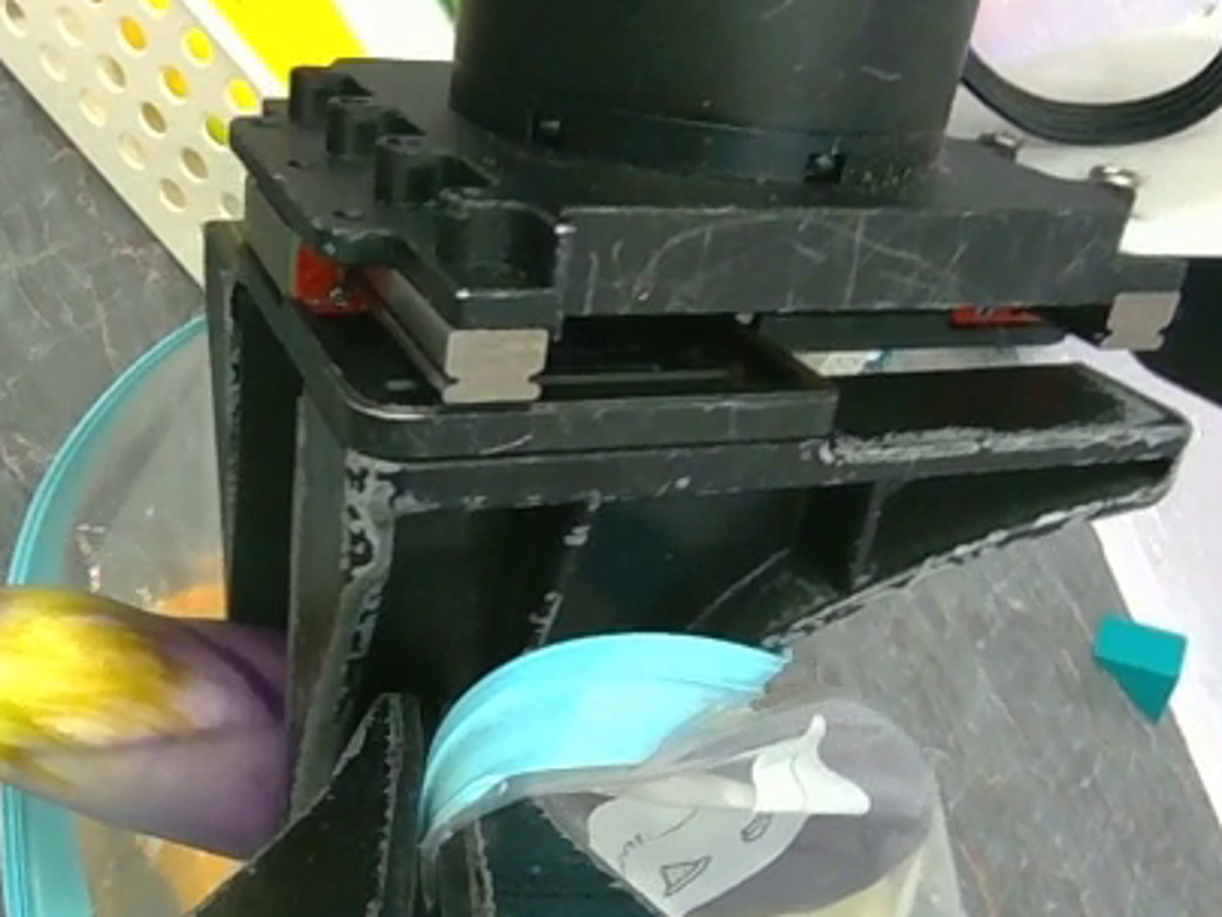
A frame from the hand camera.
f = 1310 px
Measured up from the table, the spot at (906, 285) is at 23.7 centimetres.
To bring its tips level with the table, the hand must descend 18.3 centimetres.
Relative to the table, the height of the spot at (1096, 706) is 0.0 centimetres.
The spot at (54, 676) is 16.2 centimetres above the table.
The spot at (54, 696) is 16.2 centimetres above the table.
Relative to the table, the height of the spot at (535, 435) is 22.1 centimetres.
